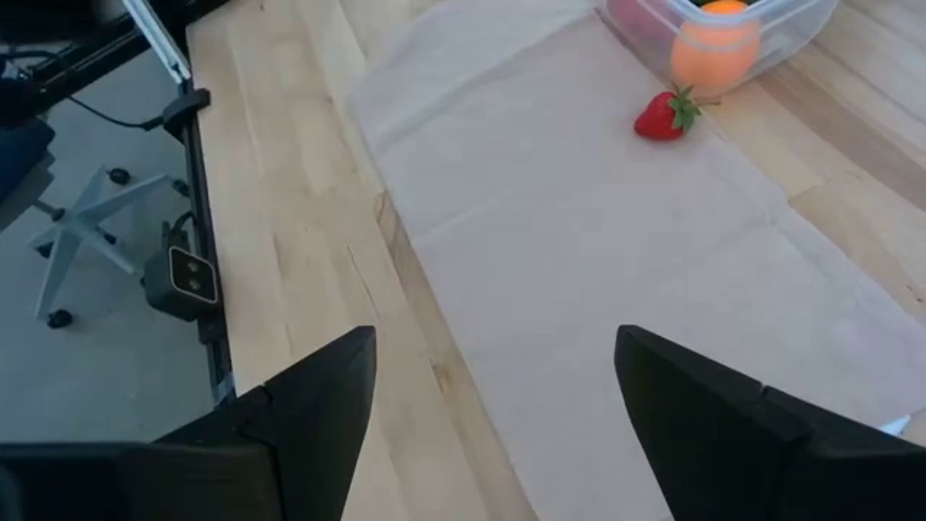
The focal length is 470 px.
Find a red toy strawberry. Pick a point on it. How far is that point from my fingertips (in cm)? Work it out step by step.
Where the fingertips would meet: pixel (505, 344), depth ≈ 10.9 cm
Red toy strawberry: pixel (663, 123), depth ≈ 32.9 cm
Forward = object depth − fingertip depth = 32.9 − 10.9 = 22.0 cm
Right of the fingertips ≈ 13.3 cm
Down from the fingertips ≈ -11.7 cm
Straight-line distance = √(forward² + right² + down²) = √(22.0² + 13.3² + (-11.7)²) = 28.2 cm
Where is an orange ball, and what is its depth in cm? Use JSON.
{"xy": [715, 49], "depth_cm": 30.2}
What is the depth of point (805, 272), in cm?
27.6
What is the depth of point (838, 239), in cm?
27.9
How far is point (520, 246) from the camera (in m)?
0.337
